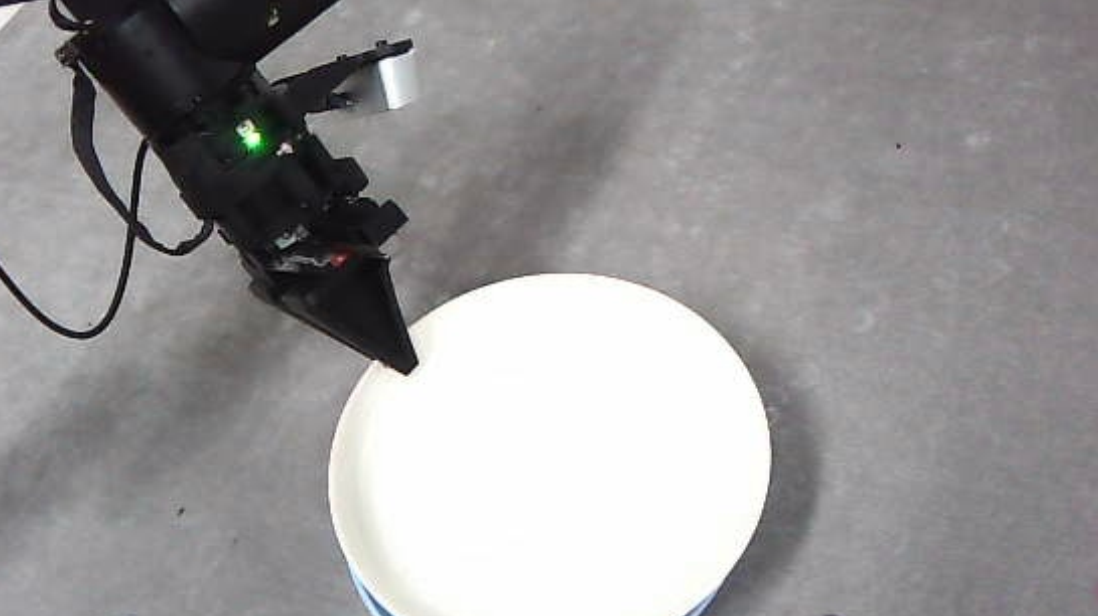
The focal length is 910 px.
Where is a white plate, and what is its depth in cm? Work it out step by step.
Position in the image: (546, 492)
Opposite edges: (331, 470), (768, 470)
Span in pixels = 768 - 331 = 437 px
Actual span ≈ 19.8 cm
Distance from the camera = focal length · actual span / span in pixels = 910 · 19.8 / 437 = 41.2 cm
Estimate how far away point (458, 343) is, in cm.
45.9
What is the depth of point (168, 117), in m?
0.357
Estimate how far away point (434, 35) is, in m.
0.679
